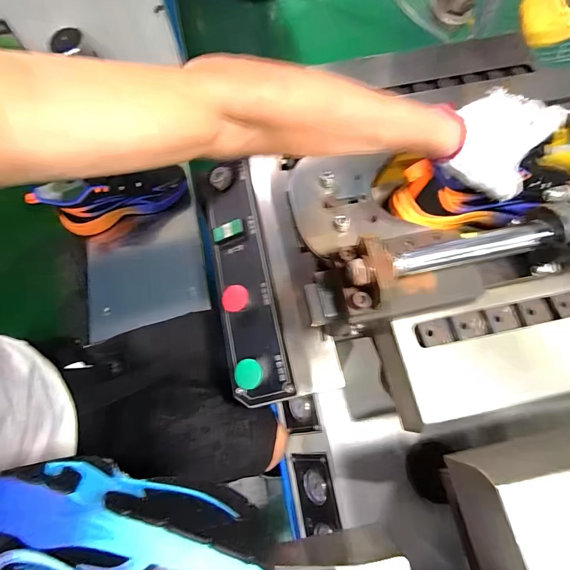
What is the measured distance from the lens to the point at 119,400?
1.605ft

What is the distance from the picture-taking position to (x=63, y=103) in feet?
0.617

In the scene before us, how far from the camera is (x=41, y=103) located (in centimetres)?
18.1

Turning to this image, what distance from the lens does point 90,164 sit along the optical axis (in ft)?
0.684

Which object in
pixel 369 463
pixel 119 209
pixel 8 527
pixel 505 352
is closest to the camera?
pixel 8 527

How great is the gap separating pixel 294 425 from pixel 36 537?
430 millimetres

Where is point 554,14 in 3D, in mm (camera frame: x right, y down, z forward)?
(317, -319, 388)

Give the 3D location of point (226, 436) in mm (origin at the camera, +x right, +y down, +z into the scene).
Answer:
(-90, 232, 504)

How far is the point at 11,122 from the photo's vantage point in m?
0.174

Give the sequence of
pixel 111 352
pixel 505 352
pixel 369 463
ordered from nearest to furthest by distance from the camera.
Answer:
pixel 505 352 < pixel 369 463 < pixel 111 352

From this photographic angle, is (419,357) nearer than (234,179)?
Yes

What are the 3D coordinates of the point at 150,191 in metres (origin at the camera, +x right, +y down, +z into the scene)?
(-0.279, -0.195, 0.684)

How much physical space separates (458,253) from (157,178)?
1.952 ft

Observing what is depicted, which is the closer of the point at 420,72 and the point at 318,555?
the point at 318,555

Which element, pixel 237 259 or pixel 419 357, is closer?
pixel 419 357

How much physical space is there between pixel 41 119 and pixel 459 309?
0.405m

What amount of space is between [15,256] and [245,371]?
1.837 ft

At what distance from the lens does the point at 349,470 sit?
520mm

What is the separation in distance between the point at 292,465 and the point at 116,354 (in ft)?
1.229

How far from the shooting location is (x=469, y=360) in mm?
359

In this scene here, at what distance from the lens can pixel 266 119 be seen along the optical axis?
0.925 ft

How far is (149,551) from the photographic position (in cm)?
20.3

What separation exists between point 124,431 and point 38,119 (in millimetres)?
427
